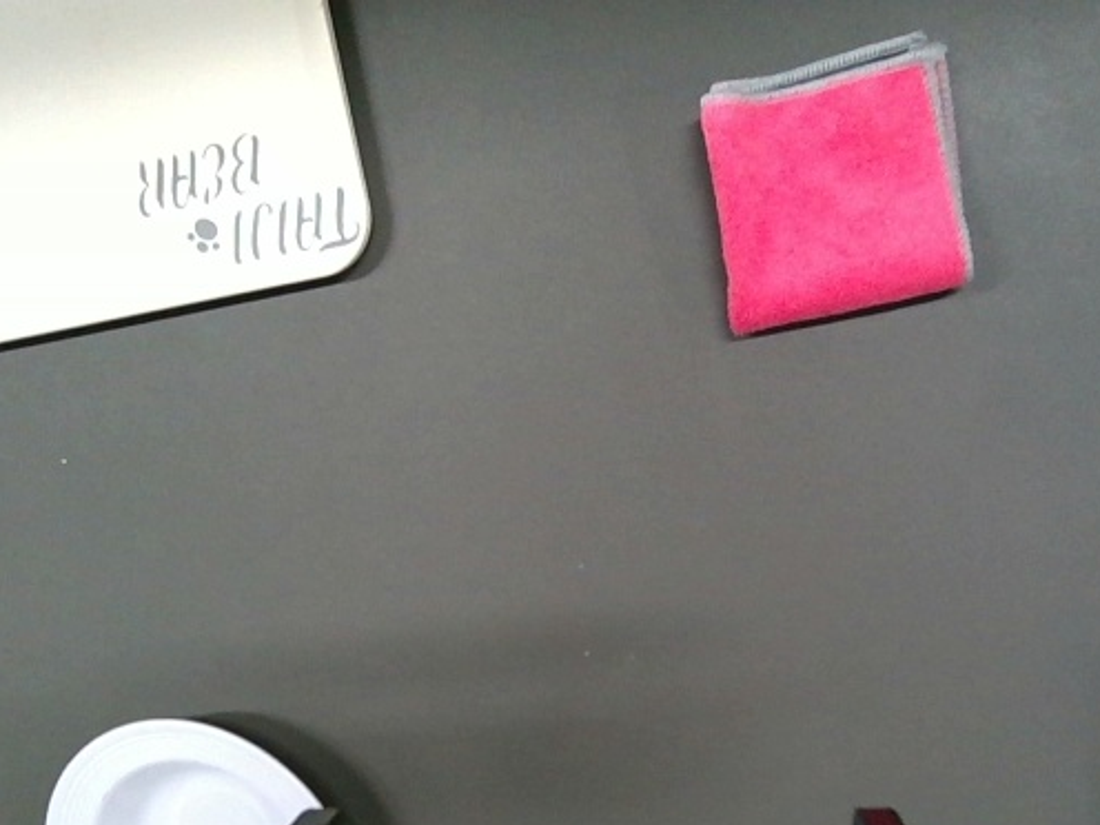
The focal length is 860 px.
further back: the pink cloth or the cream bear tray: cream bear tray
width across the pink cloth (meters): 0.12
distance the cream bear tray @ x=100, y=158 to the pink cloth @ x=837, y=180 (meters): 0.42
